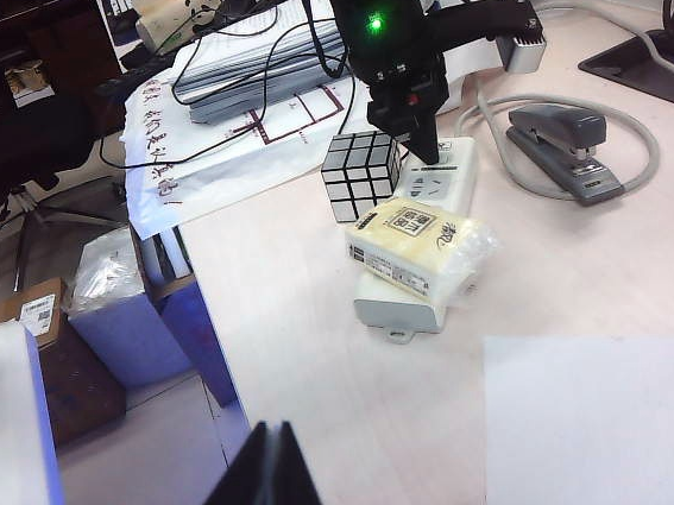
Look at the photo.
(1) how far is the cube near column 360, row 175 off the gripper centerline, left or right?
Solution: 3.3 centimeters right.
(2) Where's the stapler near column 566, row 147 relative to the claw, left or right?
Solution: Right.
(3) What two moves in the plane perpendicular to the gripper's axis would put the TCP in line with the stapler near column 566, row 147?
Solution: 19.3 centimeters right, 9.4 centimeters down.
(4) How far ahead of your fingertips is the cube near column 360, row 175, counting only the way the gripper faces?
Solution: 33.5 centimeters.
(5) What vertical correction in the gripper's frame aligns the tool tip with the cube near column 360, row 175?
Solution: 12.0 centimeters down.
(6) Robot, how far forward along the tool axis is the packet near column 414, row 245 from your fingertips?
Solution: 21.7 centimeters.
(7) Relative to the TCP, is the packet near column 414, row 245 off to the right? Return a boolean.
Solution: True
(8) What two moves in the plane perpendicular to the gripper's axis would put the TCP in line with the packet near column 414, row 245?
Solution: 6.1 centimeters right, 10.9 centimeters down.
